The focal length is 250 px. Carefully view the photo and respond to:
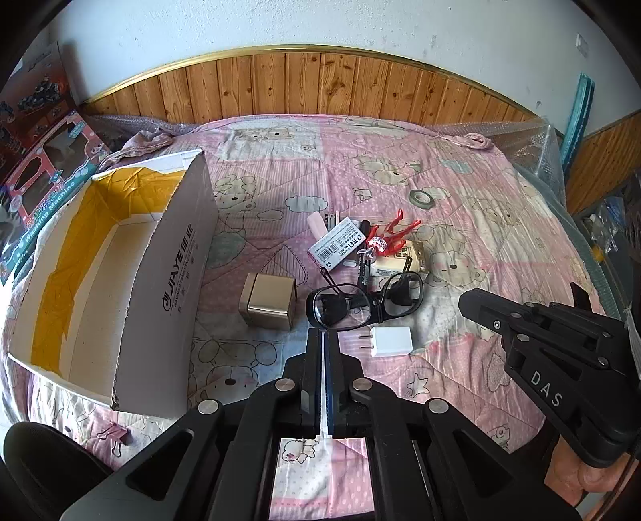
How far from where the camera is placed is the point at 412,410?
0.066m

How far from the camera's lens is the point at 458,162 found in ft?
1.801

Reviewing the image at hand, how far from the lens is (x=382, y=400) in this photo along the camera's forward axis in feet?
0.221

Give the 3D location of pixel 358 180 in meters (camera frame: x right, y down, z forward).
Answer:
(0.073, -0.173, 0.441)

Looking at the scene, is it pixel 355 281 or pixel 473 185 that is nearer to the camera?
pixel 355 281

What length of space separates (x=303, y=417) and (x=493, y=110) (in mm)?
962

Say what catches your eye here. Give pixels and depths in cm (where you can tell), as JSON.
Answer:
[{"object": "open cardboard box", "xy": [168, 280], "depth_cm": 20.1}, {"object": "white charger", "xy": [391, 341], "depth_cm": 25.1}, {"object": "bed", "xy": [461, 400], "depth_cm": 22.3}, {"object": "barcode box", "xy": [338, 243], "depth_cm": 30.9}, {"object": "gold tin", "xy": [269, 300], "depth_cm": 23.9}, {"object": "glasses", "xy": [363, 300]}]

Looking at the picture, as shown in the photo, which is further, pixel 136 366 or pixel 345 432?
pixel 136 366

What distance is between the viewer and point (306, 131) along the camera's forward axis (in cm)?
56.3

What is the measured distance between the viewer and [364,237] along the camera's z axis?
315 millimetres

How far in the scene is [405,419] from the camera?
63 mm

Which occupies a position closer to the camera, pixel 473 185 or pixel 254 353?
pixel 254 353

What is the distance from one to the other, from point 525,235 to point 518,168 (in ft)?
1.525

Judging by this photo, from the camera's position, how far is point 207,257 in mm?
317

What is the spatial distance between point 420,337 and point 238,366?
0.210 metres

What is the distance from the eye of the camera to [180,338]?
218mm

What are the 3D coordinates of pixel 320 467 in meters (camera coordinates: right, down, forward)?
(0.000, 0.189, 0.181)

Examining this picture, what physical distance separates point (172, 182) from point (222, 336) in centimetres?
23.5
